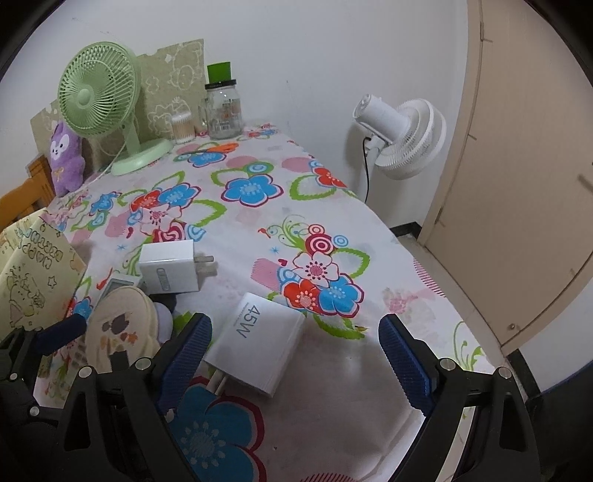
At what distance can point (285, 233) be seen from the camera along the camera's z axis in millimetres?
227

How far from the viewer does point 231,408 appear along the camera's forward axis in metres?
0.116

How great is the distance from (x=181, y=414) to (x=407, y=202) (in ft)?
3.978

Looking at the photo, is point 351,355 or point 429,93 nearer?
point 351,355

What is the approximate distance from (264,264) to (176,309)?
0.278 feet

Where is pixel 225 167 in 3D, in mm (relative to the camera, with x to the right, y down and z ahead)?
(-114, -142, 343)

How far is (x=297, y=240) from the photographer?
0.721 feet

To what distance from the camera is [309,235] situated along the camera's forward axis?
0.736 feet

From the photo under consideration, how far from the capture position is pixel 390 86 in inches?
23.45

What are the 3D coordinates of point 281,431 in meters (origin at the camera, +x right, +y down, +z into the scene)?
(-0.008, 0.107, 0.107)

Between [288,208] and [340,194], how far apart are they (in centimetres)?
7.3

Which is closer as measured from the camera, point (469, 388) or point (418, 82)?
point (469, 388)

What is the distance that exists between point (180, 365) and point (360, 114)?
653mm

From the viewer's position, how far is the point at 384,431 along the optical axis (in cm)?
10.2

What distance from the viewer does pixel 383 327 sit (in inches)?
4.28

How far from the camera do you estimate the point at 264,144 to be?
0.416 meters

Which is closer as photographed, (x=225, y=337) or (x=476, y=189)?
(x=225, y=337)
